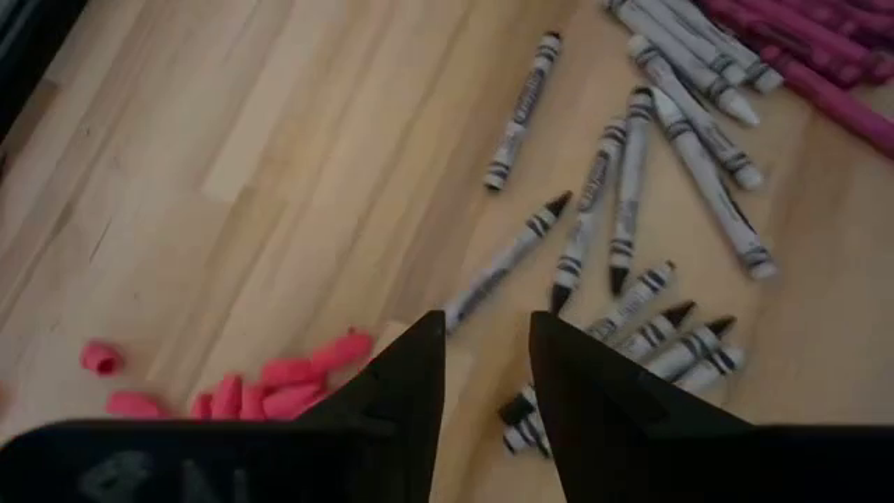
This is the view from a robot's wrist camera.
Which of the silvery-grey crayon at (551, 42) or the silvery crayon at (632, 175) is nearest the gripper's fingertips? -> the silvery crayon
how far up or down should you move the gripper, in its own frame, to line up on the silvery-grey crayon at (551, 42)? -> up: 8 centimetres
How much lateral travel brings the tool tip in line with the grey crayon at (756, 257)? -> right: 11 centimetres
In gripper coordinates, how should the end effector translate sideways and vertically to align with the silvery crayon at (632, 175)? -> right: 7 centimetres; up: 2 centimetres
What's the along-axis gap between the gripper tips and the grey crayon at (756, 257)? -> about 7 centimetres
